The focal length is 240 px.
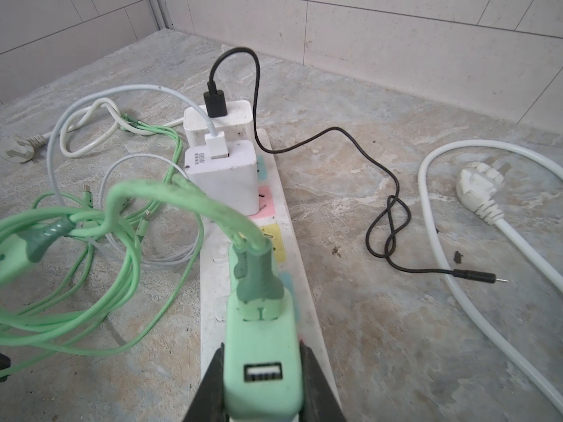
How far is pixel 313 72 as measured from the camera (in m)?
0.42

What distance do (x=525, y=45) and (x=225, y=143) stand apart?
37.0 cm

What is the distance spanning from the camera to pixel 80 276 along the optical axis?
0.20 meters

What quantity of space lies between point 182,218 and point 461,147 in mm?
324

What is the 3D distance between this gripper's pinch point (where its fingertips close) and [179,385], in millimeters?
109

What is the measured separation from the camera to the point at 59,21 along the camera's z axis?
46.8 centimetres

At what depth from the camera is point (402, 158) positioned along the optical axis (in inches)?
11.32

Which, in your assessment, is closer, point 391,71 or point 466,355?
point 466,355

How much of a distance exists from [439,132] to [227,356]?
34.7 centimetres

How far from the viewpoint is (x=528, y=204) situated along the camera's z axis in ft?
0.81

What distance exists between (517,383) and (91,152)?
1.555 ft

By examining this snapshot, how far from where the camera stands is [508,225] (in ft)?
0.71

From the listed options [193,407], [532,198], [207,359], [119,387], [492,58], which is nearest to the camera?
[193,407]

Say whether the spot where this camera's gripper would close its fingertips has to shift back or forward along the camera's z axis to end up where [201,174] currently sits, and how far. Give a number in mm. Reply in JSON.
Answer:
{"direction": "forward", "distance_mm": 78}

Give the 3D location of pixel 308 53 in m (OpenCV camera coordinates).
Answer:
(0.046, -0.267, 0.456)

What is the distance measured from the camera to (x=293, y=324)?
0.269ft

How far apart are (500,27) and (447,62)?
2.05 inches

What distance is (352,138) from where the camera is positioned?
30.7 cm

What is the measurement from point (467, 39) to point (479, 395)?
1.219ft

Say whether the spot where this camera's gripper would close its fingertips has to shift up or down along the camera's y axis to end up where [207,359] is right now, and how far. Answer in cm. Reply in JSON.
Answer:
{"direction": "down", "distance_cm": 2.6}

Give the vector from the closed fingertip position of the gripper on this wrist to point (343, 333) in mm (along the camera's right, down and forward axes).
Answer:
(53, 30, 86)

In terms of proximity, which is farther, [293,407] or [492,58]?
[492,58]

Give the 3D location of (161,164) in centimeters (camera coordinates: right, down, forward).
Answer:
(-15.2, -5.4, 29.2)

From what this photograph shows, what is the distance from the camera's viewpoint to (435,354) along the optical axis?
16.9 cm

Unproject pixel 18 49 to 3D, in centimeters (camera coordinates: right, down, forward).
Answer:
(-49.4, -28.6, 43.3)

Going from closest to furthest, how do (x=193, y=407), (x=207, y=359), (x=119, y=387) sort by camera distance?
(x=193, y=407) < (x=207, y=359) < (x=119, y=387)

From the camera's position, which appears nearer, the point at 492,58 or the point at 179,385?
the point at 179,385
